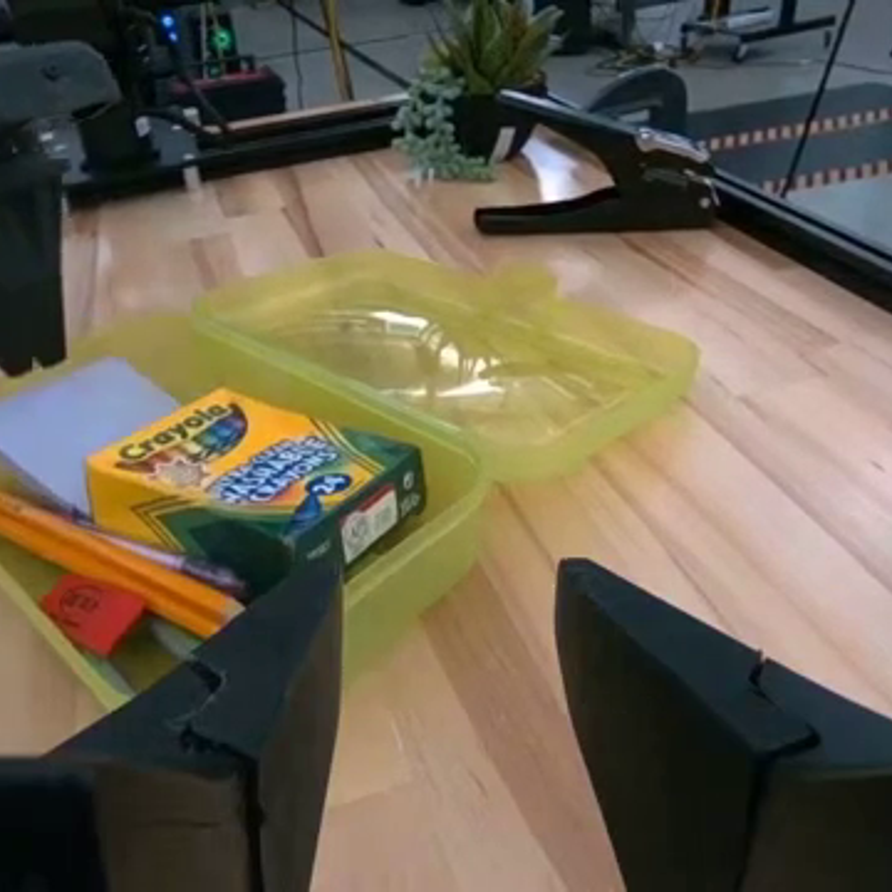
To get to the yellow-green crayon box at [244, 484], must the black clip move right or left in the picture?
left
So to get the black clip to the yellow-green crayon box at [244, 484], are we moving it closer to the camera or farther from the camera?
closer
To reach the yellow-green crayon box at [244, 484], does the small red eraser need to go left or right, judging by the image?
right
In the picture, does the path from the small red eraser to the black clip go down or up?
up
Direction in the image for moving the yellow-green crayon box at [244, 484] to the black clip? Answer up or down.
up
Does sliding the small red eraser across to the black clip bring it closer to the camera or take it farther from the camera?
farther
